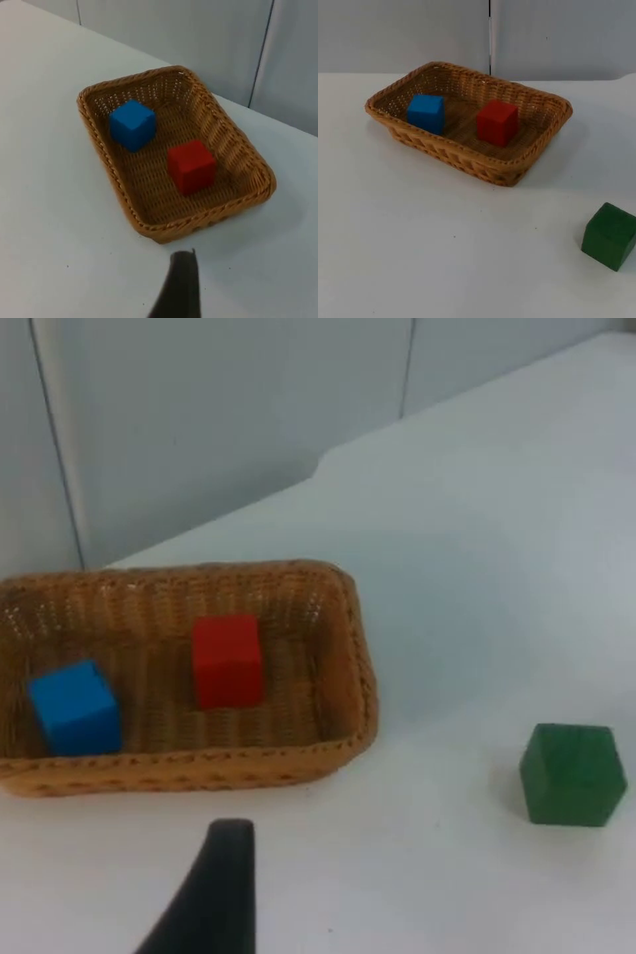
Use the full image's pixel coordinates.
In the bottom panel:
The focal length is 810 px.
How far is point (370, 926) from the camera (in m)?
0.51
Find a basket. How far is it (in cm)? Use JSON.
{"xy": [155, 773], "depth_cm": 51.5}
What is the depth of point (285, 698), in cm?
62.0
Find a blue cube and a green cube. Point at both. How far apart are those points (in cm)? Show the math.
Blue cube: pixel (76, 705), depth: about 55.1 cm
Green cube: pixel (571, 773), depth: about 52.2 cm
Difference across the image: about 32.5 cm
Depth difference = 55.1 - 52.2 = 2.9 cm
Distance = sqrt(difference across the image^2 + depth difference^2) = sqrt(32.5^2 + 2.9^2) = 32.6 cm
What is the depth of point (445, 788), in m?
0.57
